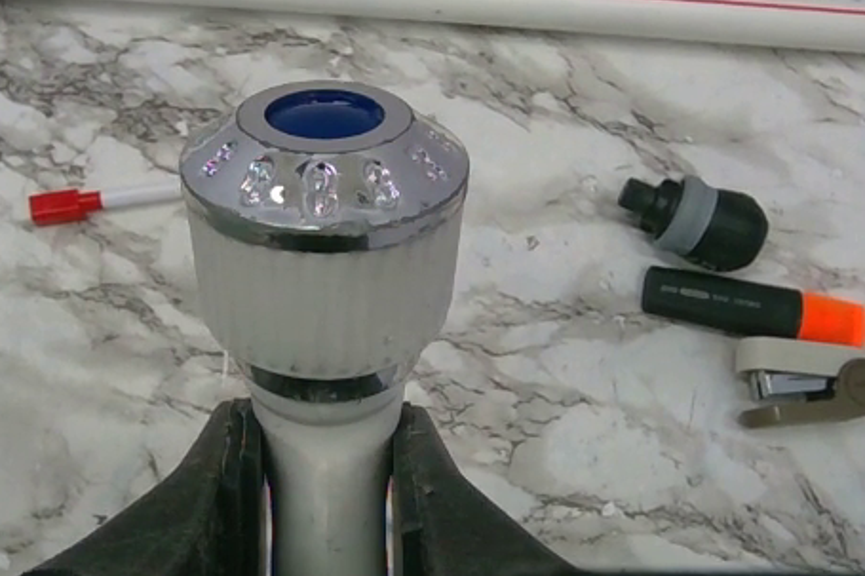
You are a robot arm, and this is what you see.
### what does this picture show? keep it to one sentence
a dark gripper holds a white and chrome object with a blue top over a marble-patterned surface, with a red-capped marker, a black and orange highlighter, a stapler and a black and grey fitting lying around.

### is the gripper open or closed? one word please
closed

### How long would the black-and-grey fitting at (694,221) be if I held it up to a ruler, in cm? No need to be exact. Digits only.
7

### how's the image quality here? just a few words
well lit but slightly soft

### What would you say the width of the black-and-grey fitting at (694,221) is, in cm? No need to be exact. Digits only.
4

